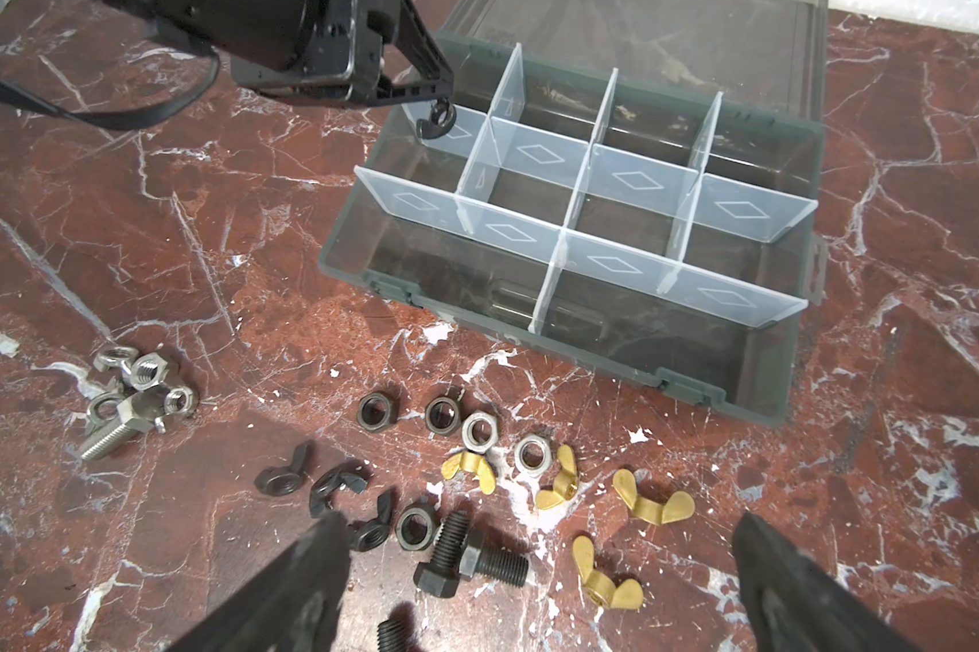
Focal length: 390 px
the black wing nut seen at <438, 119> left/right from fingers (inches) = left 2.6
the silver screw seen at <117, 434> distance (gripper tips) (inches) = 13.0
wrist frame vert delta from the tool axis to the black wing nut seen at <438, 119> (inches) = up 3.0
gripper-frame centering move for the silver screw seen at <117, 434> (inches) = left 11.1 / down 4.0
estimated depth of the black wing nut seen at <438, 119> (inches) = 10.9
